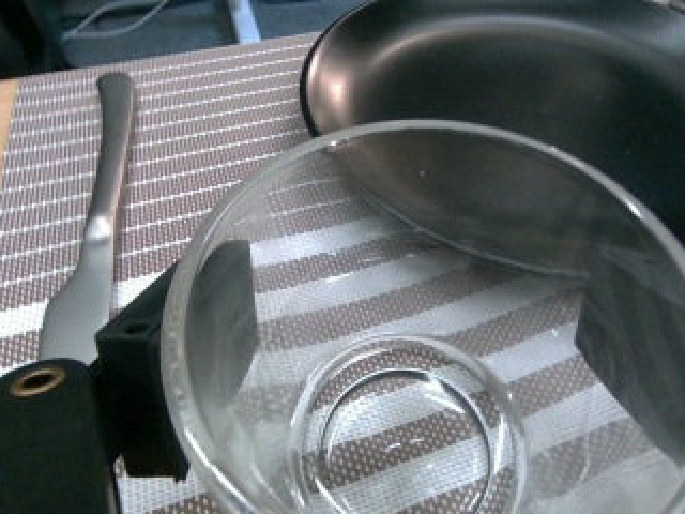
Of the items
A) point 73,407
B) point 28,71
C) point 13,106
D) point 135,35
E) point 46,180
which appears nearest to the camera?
point 73,407

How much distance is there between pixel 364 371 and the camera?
5.19 inches

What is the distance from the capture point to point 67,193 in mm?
200

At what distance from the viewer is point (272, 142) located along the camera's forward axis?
0.704 feet

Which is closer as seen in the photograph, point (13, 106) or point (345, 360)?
point (345, 360)

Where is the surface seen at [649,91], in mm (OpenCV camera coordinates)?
(149, -81, 214)

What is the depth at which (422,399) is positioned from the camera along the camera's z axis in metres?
0.124

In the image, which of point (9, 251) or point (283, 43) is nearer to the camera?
point (9, 251)

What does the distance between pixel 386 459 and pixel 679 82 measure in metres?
0.228

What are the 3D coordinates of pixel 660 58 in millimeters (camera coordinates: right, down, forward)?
(160, -100, 221)

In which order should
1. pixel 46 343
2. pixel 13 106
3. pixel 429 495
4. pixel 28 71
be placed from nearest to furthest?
1. pixel 429 495
2. pixel 46 343
3. pixel 13 106
4. pixel 28 71

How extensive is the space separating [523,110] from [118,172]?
182 mm

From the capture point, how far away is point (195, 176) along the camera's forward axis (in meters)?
0.203

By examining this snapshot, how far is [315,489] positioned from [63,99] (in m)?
0.232

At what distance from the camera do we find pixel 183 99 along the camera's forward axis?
0.780ft

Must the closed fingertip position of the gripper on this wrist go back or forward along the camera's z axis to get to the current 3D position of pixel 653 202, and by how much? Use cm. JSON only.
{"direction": "forward", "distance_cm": 6.2}

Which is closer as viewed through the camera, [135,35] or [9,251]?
[9,251]

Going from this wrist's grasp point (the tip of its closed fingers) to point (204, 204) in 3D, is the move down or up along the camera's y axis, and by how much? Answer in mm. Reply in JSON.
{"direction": "up", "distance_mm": 29}

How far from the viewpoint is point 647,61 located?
0.224 meters

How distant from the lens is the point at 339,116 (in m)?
0.200

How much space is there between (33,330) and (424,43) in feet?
0.703

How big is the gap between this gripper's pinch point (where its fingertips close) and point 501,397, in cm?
4.0

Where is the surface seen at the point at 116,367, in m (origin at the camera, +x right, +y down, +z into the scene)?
(-0.032, 0.016, 0.068)

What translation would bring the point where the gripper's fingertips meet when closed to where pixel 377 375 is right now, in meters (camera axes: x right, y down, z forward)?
(-0.007, 0.026, 0.018)

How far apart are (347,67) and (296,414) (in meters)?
0.165

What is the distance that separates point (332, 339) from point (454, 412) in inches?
1.50

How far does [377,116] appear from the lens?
0.209 meters
